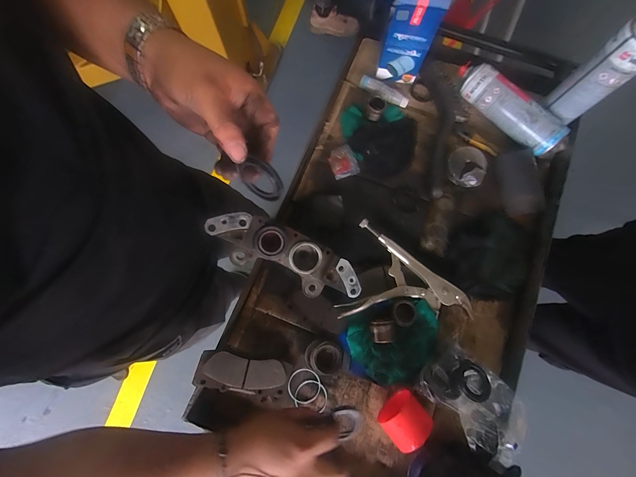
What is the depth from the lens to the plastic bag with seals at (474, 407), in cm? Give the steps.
Edge pixels: (425, 366), (518, 468)
Real size across the line of sight ≈ 20.3 cm
Apparent size = sqrt((518 - 425)^2 + (468 - 366)^2) = 138 px
Focal length ≈ 280 px
Distance = focal length * real size / apparent size = 280 * 20.3 / 138 = 41.2 cm
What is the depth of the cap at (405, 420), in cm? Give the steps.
Edge pixels: (386, 399), (423, 445)
Real size across the line of sight ≈ 8.9 cm
Apparent size = sqrt((423 - 386)^2 + (445 - 399)^2) = 59 px
Distance = focal length * real size / apparent size = 280 * 8.9 / 59 = 42.2 cm
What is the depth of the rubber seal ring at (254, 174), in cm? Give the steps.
Edge pixels: (243, 161), (280, 197)
Real size across the line of sight ≈ 4.9 cm
Apparent size = sqrt((280 - 243)^2 + (197 - 161)^2) = 52 px
Distance = focal length * real size / apparent size = 280 * 4.9 / 52 = 26.4 cm
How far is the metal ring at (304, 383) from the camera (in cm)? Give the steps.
Edge pixels: (304, 368), (304, 405)
Real size across the line of sight ≈ 6.1 cm
Apparent size = 405 - 368 = 37 px
Distance = focal length * real size / apparent size = 280 * 6.1 / 37 = 46.2 cm
